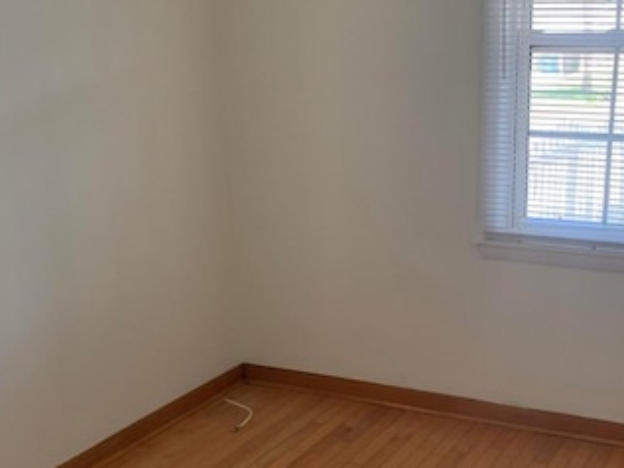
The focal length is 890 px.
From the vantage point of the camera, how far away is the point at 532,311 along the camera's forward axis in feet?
10.2

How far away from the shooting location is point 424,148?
318 cm

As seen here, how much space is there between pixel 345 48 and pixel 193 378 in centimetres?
139

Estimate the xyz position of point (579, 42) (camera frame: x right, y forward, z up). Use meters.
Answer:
(0.86, 2.83, 0.62)

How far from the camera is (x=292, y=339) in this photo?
362 centimetres

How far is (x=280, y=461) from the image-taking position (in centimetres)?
304

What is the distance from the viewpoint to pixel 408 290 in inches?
131

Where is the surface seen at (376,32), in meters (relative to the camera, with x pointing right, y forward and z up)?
(0.23, 3.18, 0.71)

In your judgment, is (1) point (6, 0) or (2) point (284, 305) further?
(2) point (284, 305)

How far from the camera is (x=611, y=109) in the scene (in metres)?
2.82

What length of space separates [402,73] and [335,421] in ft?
4.29

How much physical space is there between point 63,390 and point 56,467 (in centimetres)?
25

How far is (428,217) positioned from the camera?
3217 mm

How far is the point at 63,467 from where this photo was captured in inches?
115

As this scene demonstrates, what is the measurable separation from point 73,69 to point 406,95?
110cm

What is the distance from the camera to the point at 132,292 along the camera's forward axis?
316 cm

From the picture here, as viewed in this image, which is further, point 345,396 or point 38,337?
point 345,396

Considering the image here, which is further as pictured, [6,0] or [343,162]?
[343,162]

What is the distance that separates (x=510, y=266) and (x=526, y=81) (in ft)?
2.11

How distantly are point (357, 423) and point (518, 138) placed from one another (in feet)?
3.96

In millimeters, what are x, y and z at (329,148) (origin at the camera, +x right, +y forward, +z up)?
(71, 3363, 318)
